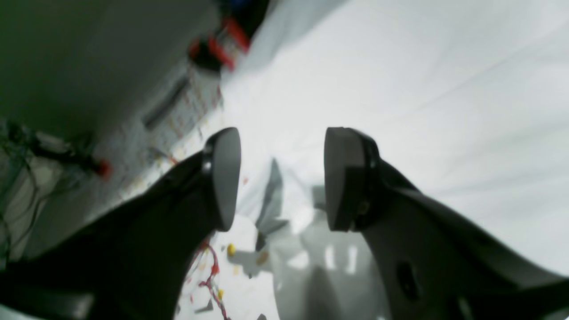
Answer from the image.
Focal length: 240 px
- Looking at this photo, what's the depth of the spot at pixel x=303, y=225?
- 20.2 centimetres or so.
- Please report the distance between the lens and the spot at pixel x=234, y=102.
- It's 30.1 centimetres away.
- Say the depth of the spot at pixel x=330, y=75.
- The spot at pixel x=330, y=75 sits about 23.5 centimetres away.
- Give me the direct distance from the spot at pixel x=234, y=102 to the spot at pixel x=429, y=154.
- Looks like 22.4 centimetres.
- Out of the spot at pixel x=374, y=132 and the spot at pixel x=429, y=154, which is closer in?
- The spot at pixel x=429, y=154, by the look of it.
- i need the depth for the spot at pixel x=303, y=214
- Maybe 20.5 centimetres.
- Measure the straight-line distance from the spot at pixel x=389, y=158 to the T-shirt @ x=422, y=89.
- Around 5.9 centimetres, point to point.
